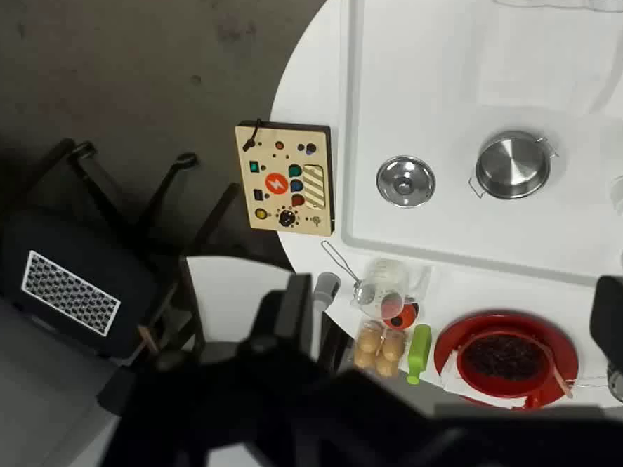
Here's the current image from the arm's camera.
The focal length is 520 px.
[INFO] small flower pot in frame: 0.
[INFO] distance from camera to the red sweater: Not in view.
